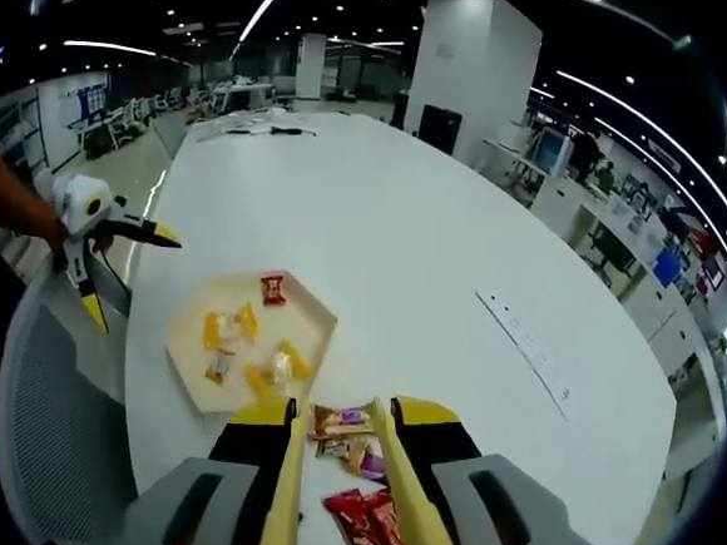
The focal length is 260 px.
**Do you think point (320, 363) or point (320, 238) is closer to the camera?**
Point (320, 363)

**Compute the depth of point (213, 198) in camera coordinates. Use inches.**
21.7 inches

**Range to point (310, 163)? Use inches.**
30.7 inches

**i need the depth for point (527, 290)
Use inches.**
19.5 inches

